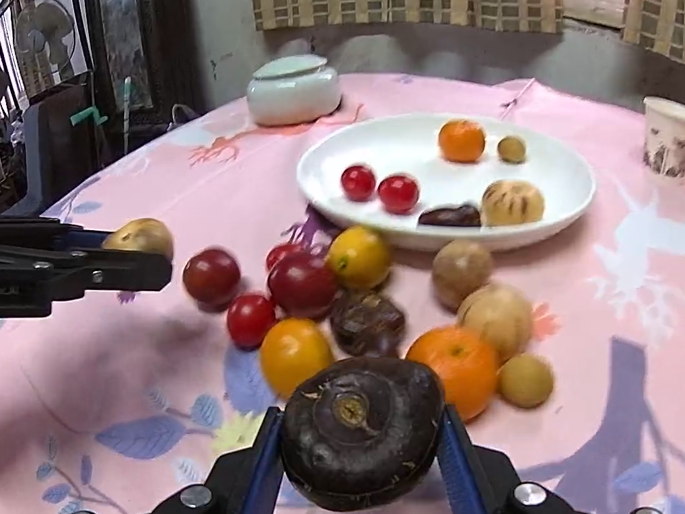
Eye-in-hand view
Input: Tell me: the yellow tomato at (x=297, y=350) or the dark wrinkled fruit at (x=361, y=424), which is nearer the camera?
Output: dark wrinkled fruit
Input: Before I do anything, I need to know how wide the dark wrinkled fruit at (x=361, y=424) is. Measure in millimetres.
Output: 41
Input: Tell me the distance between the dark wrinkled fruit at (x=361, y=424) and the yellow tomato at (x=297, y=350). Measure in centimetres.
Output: 9
